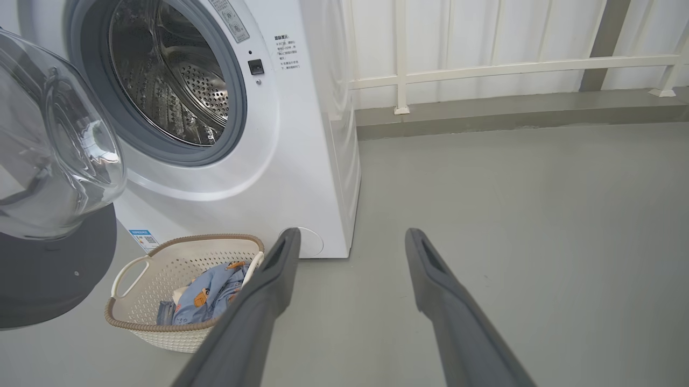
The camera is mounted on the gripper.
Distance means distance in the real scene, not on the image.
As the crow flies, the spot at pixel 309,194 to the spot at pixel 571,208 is 67.6 centimeters.
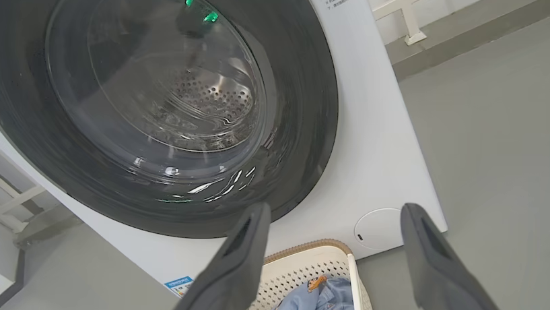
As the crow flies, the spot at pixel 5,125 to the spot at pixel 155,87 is 20.2 centimeters.
